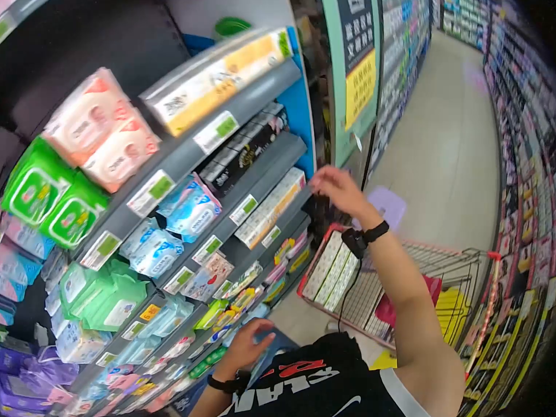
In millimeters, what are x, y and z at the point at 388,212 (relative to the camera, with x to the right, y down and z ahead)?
(621, 27, 1142)

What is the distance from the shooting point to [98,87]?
0.616ft

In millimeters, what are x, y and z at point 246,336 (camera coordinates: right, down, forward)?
(-59, 288, 440)

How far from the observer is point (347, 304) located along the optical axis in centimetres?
97.4

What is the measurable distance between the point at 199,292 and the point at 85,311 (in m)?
0.338

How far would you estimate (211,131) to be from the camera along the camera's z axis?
348 mm

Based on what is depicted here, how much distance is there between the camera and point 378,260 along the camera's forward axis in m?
0.431

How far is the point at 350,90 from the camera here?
573mm

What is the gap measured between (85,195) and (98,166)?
0.053 metres

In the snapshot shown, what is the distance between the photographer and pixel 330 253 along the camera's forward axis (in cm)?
91.7

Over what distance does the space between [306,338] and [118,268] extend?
1.279 meters

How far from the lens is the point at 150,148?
311 mm

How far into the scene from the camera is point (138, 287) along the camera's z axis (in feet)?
1.392

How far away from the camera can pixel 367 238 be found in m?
0.450

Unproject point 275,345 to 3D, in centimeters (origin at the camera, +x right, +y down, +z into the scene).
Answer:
(2.0, 90.6, 128.7)
